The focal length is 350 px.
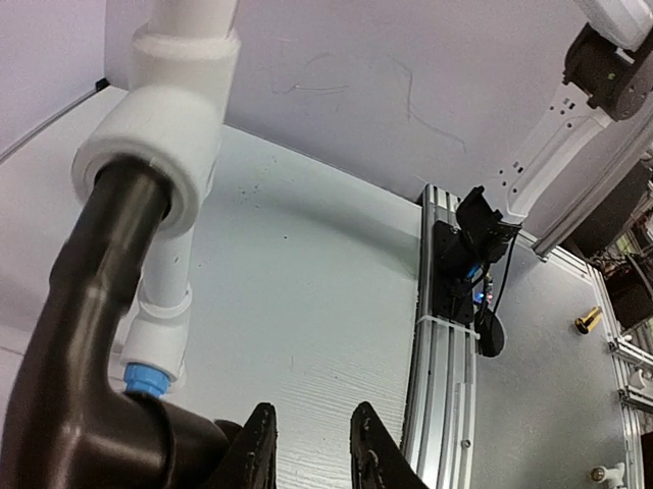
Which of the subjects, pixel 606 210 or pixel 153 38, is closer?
pixel 153 38

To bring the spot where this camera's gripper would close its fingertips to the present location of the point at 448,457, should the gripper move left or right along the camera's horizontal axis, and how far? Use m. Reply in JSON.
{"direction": "right", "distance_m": 0.152}

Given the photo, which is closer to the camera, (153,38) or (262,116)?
(153,38)

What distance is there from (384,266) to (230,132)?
36.5 cm

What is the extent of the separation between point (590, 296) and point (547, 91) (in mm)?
500

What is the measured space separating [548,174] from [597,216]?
118.1 centimetres

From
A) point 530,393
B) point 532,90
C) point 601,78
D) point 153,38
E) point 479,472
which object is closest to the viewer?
point 153,38

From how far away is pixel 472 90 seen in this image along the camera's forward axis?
1.644ft

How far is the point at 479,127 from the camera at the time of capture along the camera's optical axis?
54.2cm

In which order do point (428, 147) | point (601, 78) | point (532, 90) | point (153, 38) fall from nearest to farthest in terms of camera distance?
point (153, 38), point (601, 78), point (532, 90), point (428, 147)

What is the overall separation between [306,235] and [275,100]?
0.27 meters

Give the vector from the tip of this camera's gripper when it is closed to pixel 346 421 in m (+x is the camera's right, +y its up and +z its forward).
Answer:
(0.031, -0.149, 0.251)

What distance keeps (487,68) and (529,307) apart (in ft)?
1.38

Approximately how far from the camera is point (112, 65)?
59.9 cm

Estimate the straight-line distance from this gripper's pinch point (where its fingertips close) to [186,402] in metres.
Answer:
0.28

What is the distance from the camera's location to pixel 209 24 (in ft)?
0.26

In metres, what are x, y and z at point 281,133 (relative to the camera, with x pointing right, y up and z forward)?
(-0.070, 0.200, 0.641)

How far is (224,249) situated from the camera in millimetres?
442

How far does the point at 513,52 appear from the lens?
43.5 centimetres

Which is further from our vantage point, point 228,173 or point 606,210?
point 606,210

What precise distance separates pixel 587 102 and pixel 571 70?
4.2 centimetres

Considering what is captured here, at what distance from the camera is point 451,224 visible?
1.975 ft

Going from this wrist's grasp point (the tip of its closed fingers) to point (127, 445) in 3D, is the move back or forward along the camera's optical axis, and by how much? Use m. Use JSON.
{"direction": "back", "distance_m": 0.042}

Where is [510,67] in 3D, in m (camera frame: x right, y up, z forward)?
(0.311, 0.276, 0.454)

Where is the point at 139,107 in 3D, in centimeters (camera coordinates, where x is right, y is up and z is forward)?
(-4.5, 3.3, 7.6)

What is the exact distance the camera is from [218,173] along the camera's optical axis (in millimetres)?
527

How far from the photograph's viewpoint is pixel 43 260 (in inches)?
13.36
